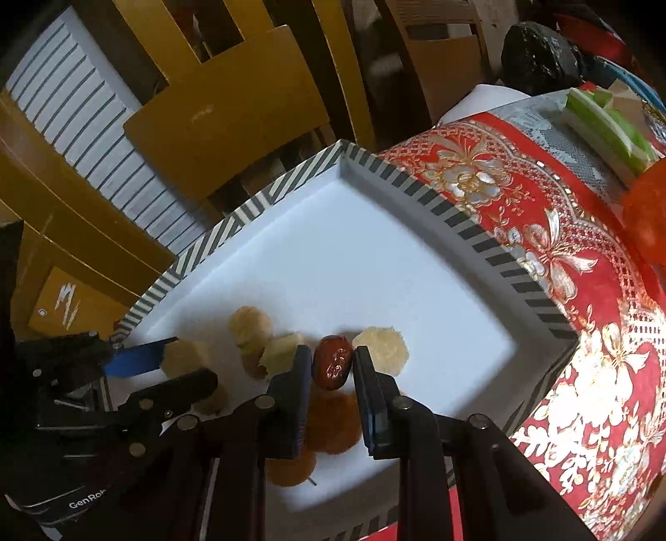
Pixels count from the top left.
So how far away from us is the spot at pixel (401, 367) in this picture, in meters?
approx. 0.125 m
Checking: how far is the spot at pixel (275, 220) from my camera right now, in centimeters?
approx. 21.3 cm
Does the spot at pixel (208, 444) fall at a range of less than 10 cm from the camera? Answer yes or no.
yes
